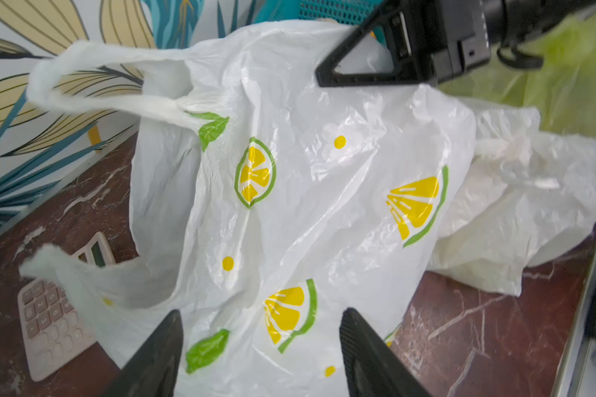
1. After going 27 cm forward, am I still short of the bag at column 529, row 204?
no
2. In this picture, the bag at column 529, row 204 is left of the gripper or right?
right
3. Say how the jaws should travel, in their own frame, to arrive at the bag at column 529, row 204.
right by 29.0 cm, down by 5.6 cm, forward by 16.4 cm
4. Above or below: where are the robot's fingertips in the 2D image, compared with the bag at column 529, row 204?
below
